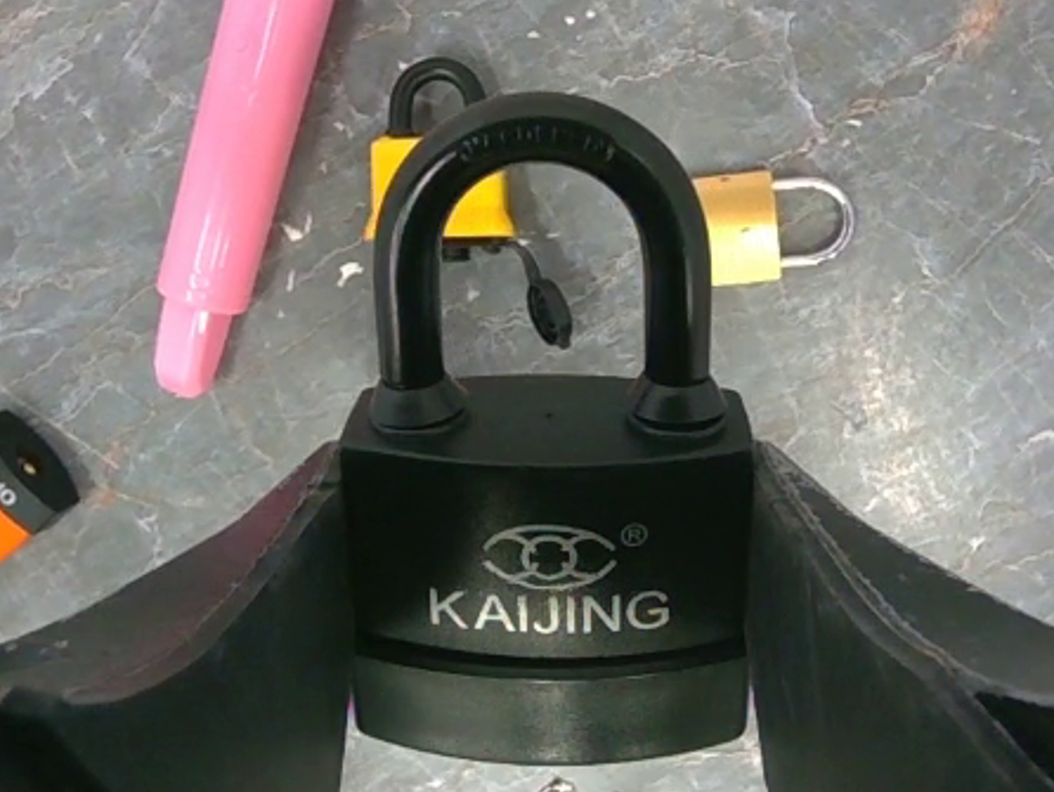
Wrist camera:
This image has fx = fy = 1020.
> If paper is unrolled rightward across the image from beyond both, which of the black padlock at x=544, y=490 or the orange-and-black lock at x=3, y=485 vanishes under it second? Return JSON.
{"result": "the black padlock"}
> Assuming the black padlock and the orange-and-black lock were identical in real size, which would cover more pixels, the black padlock or the orange-and-black lock? Return JSON.
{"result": "the black padlock"}
> If this photo were converted to a disparity image with closer points shown lighter, which would be darker, the orange-and-black lock or the black padlock? Return JSON.
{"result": "the orange-and-black lock"}
> Is the orange-and-black lock lost if only the right half of the frame is kept? Return JSON.
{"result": "yes"}
